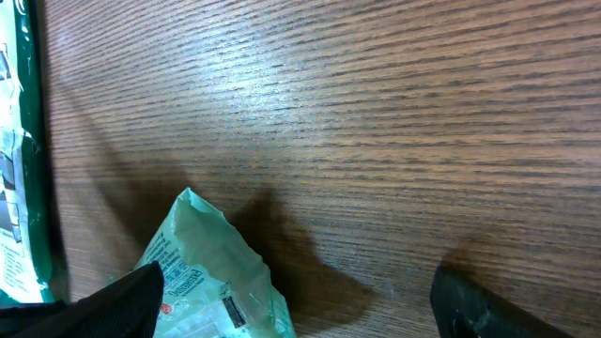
Query: Suppose a depth sensor's output is colored so far things are bright and near things are dark. Which of the barcode at (x=237, y=318) or the green packet at (x=25, y=259) shows up brighter?
Result: the green packet
Query: Which of the mint wipes pack at (x=223, y=303) or the green packet at (x=25, y=259) does not have the other one to its left, from the camera's view?
Result: the green packet
Query: Suppose the picture is mirrored top-to-bottom. Is the barcode at (x=237, y=318) then to the left or right of the green packet at (x=25, y=259)?
Result: right
